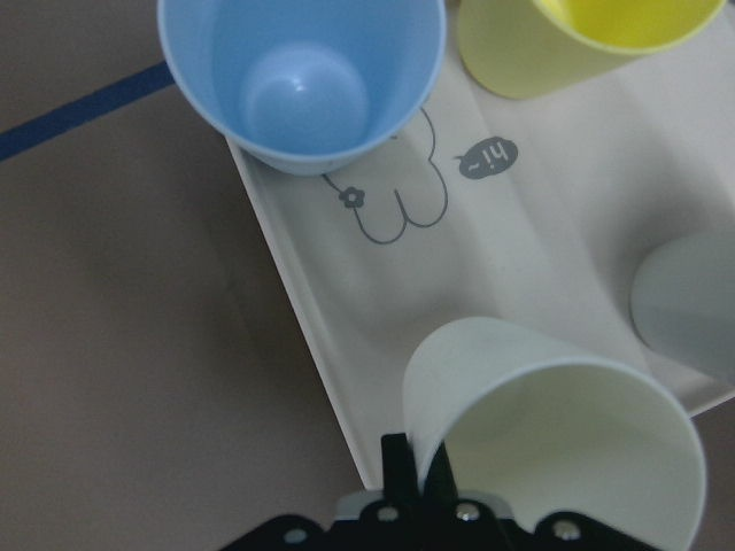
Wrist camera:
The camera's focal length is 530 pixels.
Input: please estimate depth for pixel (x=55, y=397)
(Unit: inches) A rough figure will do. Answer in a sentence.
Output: Looking through the camera, pixel (x=55, y=397) is about 8 inches away.
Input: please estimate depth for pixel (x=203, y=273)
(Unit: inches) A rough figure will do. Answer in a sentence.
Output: Looking through the camera, pixel (x=203, y=273) is about 9 inches away.
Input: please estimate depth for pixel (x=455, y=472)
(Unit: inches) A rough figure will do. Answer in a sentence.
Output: Looking through the camera, pixel (x=455, y=472) is about 8 inches away.
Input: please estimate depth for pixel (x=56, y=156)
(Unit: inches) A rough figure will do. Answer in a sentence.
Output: Looking through the camera, pixel (x=56, y=156) is about 8 inches away.
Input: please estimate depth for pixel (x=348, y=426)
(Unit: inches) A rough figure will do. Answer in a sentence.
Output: Looking through the camera, pixel (x=348, y=426) is about 9 inches away.
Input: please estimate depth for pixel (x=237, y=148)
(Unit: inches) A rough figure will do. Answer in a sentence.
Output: Looking through the camera, pixel (x=237, y=148) is about 8 inches away.
